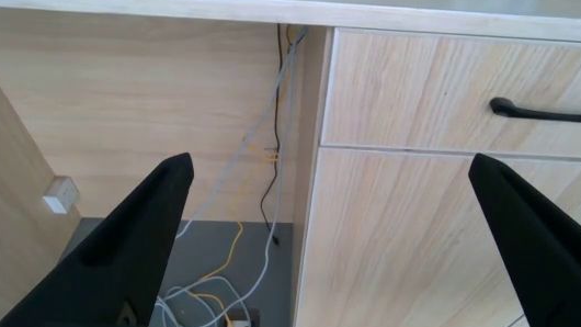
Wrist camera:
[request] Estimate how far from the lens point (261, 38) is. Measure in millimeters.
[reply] 720
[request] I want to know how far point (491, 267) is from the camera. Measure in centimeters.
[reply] 52.2
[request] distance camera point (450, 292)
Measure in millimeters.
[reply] 575
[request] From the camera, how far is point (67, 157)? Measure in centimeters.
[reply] 98.0
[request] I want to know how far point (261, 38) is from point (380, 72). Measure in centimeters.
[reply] 46.0
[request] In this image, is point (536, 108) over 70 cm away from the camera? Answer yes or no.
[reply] no
